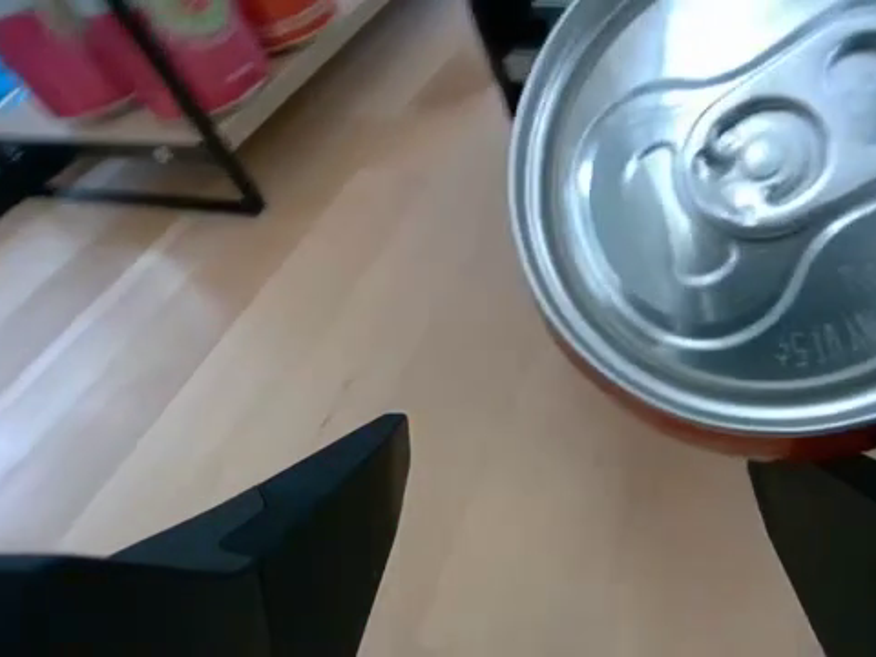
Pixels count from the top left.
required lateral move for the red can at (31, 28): left
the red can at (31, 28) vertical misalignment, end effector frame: 9.8 centimetres up
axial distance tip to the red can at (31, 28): 21.9 centimetres
